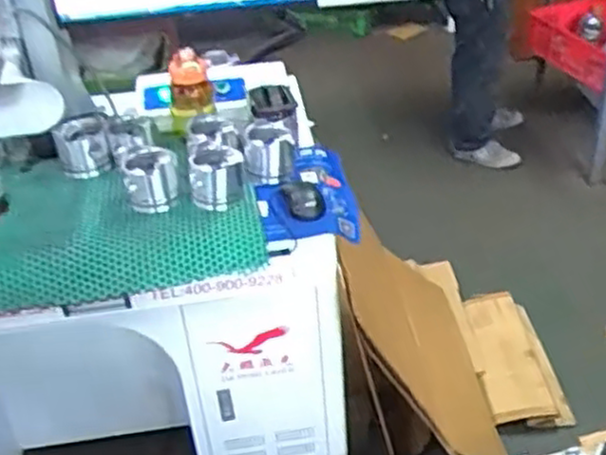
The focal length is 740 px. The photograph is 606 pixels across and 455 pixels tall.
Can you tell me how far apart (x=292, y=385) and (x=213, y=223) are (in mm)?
391

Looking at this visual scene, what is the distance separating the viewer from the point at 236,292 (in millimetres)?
1311

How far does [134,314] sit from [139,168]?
253 millimetres

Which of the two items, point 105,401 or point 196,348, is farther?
point 105,401

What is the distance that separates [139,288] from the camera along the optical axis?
1248mm

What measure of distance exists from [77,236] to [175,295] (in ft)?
0.667

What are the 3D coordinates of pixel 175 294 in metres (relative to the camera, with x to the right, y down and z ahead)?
(-0.214, 0.113, 1.262)

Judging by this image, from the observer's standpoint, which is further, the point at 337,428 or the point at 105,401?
the point at 105,401

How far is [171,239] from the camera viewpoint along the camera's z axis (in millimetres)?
1282

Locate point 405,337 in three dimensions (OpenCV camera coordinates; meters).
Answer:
(0.315, 0.339, 2.287)

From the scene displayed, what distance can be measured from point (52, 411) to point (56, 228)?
0.714 metres

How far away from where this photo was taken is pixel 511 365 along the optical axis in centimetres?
204.9

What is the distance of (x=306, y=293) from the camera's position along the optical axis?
4.366ft

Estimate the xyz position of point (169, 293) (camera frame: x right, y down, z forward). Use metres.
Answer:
(-0.223, 0.109, 1.257)

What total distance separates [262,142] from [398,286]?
95.8 cm

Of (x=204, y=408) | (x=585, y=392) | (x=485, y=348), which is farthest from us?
(x=585, y=392)

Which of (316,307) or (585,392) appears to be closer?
(316,307)

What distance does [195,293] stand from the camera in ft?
4.166

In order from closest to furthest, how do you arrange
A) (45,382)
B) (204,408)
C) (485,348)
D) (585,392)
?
(204,408), (45,382), (485,348), (585,392)

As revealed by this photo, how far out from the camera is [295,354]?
1427mm

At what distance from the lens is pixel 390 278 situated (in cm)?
221.1

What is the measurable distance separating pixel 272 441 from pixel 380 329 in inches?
31.01

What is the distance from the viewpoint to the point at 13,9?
1.469 metres
